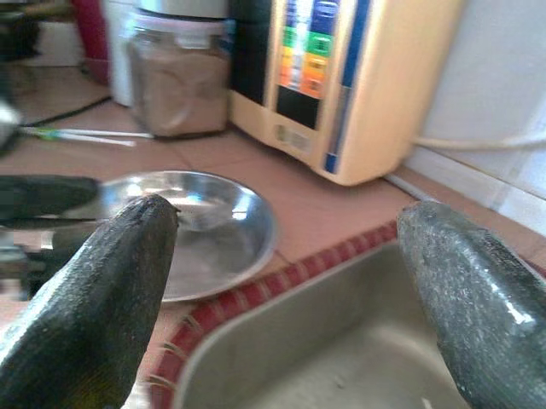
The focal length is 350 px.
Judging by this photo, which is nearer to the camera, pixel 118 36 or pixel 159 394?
pixel 159 394

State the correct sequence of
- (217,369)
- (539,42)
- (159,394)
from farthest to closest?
1. (539,42)
2. (217,369)
3. (159,394)

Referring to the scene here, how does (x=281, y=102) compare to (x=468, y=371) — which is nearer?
(x=468, y=371)

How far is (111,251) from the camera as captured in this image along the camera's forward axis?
2.61 inches

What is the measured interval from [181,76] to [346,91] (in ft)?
0.684

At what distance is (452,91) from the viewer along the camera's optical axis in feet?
1.319

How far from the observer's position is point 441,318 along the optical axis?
76mm

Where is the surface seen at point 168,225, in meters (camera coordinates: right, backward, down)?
(-0.027, -0.091, 0.007)

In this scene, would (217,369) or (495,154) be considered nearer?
(217,369)

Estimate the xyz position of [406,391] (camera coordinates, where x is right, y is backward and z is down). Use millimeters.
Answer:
(141, -353, 199)

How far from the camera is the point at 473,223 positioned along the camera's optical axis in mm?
77

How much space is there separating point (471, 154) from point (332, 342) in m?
0.270

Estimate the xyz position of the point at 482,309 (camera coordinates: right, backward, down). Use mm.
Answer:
(40, -64, 21)

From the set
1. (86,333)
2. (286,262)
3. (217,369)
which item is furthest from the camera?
(286,262)

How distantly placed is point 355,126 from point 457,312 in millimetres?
279

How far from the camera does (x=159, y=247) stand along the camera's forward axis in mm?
83

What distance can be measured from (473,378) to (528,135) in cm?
38.1

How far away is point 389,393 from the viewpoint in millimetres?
352

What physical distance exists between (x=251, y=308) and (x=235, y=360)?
49 millimetres

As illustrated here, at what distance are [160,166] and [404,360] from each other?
13.89 inches

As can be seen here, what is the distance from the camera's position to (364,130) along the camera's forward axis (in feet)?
1.101

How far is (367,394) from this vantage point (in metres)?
0.350

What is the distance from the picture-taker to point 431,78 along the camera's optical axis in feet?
1.224
